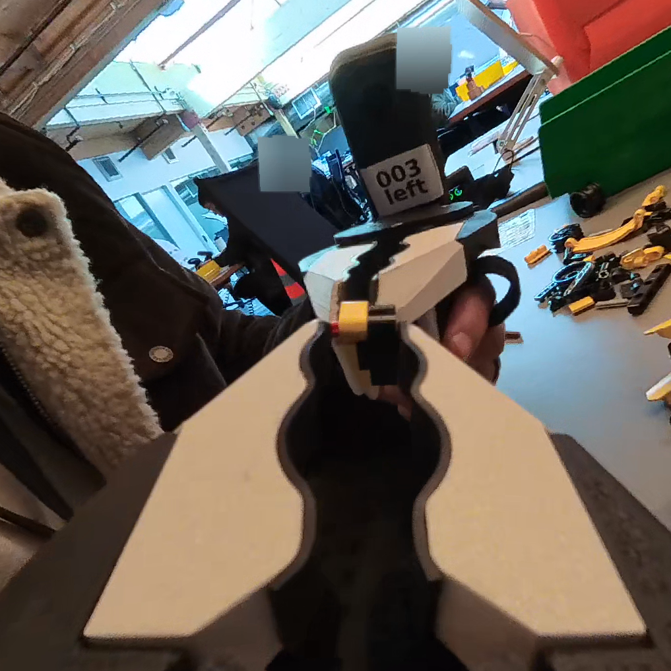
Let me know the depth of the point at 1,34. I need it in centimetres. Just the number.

504.6

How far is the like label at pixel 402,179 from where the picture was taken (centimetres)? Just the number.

29.2

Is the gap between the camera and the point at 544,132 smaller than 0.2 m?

No.

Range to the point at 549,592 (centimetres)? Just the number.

6.3

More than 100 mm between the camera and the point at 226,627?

No.

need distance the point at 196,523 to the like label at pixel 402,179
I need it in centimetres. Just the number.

24.8

